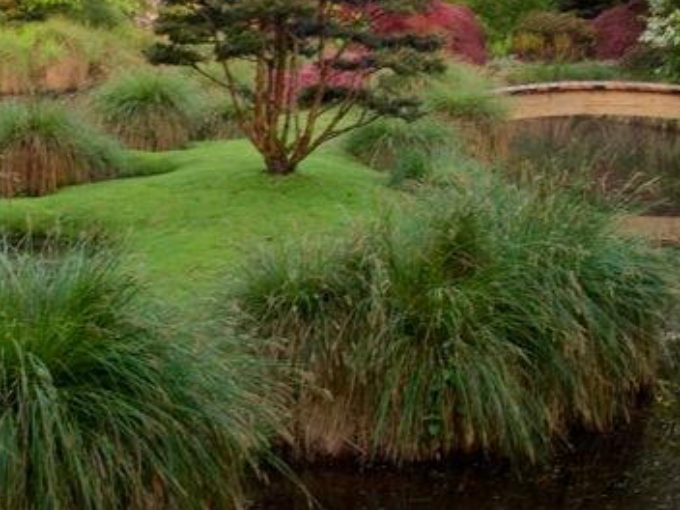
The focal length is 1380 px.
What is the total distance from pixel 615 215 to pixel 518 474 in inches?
66.7

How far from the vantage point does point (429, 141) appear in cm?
1289

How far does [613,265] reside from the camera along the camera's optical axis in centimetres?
691

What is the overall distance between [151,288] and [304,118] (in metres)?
7.92

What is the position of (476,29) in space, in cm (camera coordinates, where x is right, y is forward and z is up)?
(225, 2314, 375)

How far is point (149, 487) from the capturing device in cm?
498

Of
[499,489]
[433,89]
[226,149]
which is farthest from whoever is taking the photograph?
[433,89]

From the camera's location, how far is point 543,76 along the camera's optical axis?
22.4 m

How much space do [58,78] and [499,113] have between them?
9652 millimetres

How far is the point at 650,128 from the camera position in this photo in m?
22.9

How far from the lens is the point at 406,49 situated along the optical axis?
31.6ft

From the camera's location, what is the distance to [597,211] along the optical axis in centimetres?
728

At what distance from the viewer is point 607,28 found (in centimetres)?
2429

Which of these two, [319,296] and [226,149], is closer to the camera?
[319,296]

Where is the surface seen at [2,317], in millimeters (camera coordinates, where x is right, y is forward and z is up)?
(-1239, 4988, -232)

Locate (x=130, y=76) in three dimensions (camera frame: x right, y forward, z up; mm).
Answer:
(-2200, 14293, 1878)

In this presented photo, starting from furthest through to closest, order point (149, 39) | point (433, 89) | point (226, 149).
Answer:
point (149, 39), point (433, 89), point (226, 149)

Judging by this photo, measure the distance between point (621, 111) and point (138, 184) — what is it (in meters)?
8.68

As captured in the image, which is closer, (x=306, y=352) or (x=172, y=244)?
(x=306, y=352)

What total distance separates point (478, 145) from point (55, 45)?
34.3ft

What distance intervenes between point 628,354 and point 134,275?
2696 mm

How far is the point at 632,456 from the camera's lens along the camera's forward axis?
655cm
